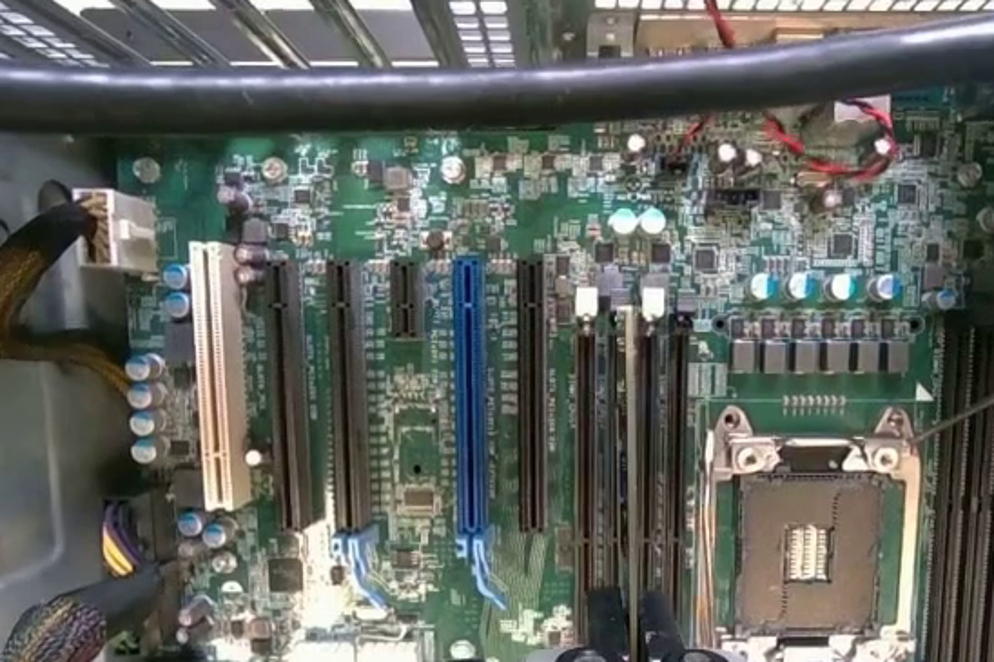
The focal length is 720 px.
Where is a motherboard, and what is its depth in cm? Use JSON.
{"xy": [467, 379], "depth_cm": 23.5}
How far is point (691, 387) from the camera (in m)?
0.243
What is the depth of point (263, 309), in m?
0.235
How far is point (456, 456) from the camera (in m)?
0.236
